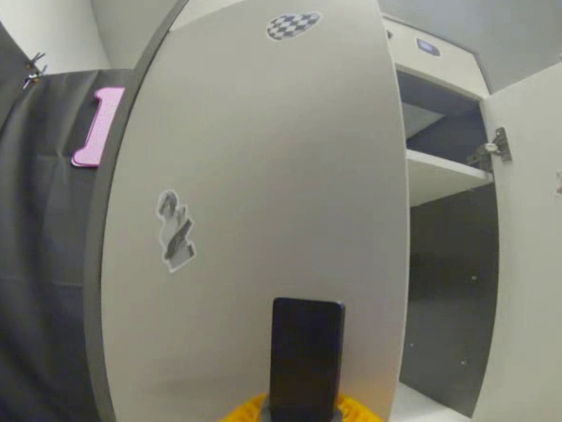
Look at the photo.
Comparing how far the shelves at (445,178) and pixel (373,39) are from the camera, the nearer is pixel (373,39).
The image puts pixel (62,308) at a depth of 58 centimetres.
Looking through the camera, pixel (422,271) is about 55 centimetres away.
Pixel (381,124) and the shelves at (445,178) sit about 31 centimetres from each other.
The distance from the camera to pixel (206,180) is 18 centimetres.
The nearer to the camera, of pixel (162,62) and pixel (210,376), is pixel (210,376).
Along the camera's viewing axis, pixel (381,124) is 16 centimetres out.
